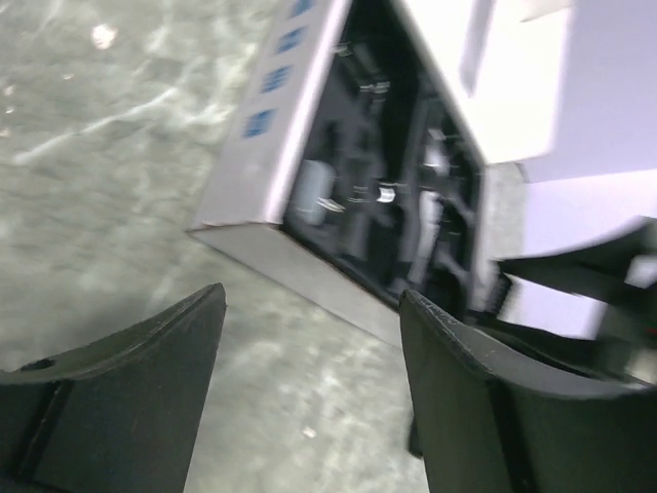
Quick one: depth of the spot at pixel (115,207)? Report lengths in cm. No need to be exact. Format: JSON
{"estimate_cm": 18}
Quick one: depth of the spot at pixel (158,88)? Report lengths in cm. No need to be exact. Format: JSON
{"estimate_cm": 20}
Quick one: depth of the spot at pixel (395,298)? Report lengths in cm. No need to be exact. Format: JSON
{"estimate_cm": 26}
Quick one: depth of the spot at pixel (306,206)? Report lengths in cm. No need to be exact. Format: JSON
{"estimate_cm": 20}
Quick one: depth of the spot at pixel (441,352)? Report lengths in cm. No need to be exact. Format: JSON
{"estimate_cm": 10}
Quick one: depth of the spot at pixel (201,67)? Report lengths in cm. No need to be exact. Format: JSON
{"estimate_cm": 22}
